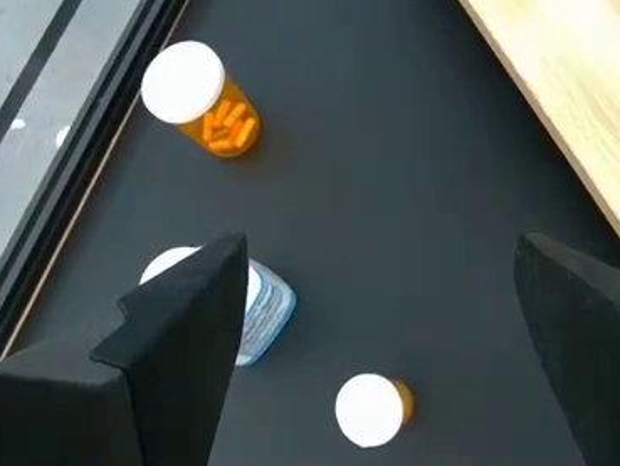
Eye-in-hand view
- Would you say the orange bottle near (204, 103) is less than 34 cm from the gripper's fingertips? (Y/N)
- Y.
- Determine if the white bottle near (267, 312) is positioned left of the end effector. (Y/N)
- Y.
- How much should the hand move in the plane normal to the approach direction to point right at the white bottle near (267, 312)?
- Left by 1.6 in and down by 3.9 in.
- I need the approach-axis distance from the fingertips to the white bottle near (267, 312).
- 5.1 in.
